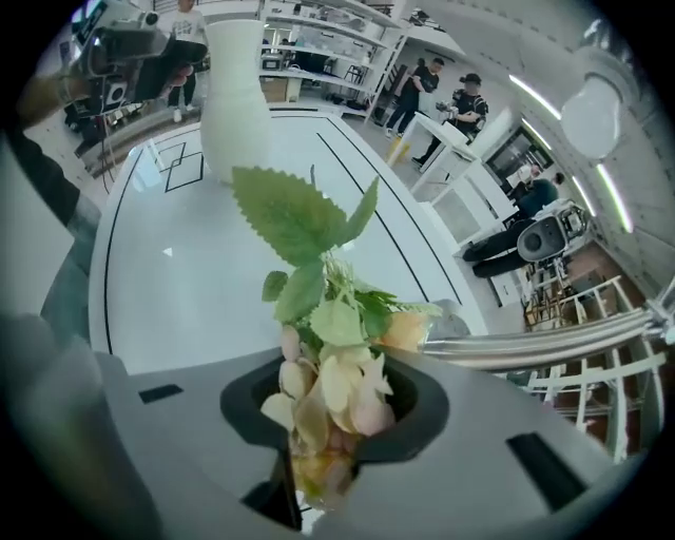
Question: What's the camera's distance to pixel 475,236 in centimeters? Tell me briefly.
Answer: About 81.0 cm.

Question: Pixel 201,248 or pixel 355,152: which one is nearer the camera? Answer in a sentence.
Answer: That would be pixel 201,248.

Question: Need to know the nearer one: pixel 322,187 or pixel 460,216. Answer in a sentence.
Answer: Pretty sure it's pixel 322,187.

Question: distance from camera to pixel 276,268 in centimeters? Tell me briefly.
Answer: Approximately 18.0 cm.

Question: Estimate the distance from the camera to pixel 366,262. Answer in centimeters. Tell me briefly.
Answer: About 21.5 cm.

